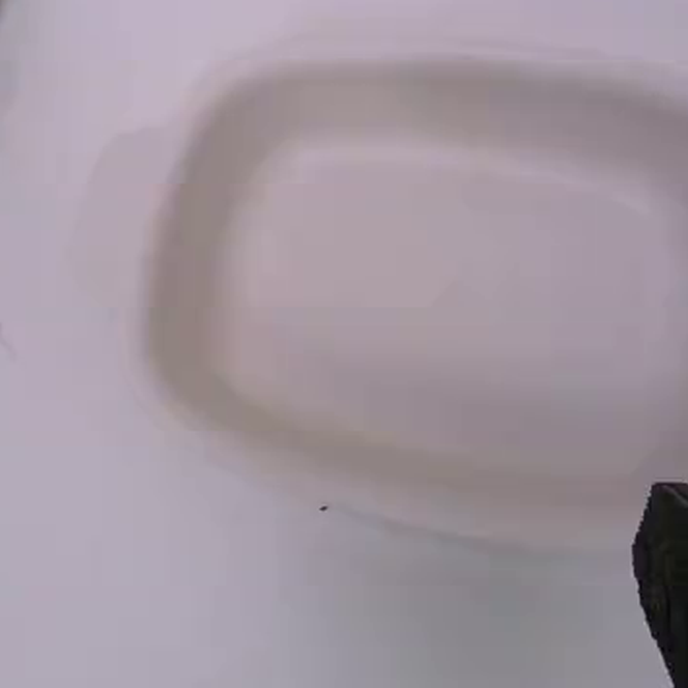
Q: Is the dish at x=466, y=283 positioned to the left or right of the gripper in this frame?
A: right
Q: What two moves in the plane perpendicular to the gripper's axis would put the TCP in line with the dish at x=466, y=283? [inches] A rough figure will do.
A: right 3 inches and down 2 inches
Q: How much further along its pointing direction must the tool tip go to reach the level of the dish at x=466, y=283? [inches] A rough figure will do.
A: 6 inches
